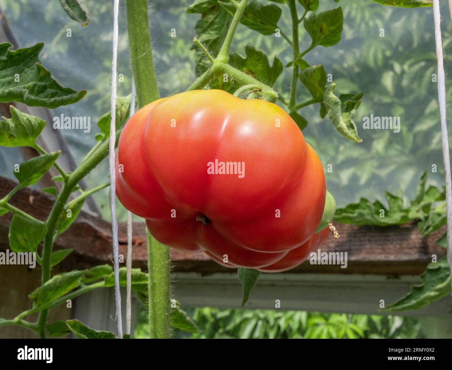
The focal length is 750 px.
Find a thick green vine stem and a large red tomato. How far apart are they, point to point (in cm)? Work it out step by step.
Thick green vine stem: at (158, 288), depth ≈ 47.4 cm
Large red tomato: at (221, 177), depth ≈ 37.9 cm
Offset in the image plane ≈ 8.1 cm
Depth offset = 47.4 − 37.9 = 9.5 cm
Distance = √(offset in the image plane² + depth offset²) = √(8.1² + 9.5²) = 12.5 cm
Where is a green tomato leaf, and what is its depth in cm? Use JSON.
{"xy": [342, 113], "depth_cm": 45.4}
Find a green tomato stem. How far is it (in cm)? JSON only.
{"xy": [56, 216], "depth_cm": 53.8}
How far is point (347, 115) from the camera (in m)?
0.451
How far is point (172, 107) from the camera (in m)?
0.391
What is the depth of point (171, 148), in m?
0.383
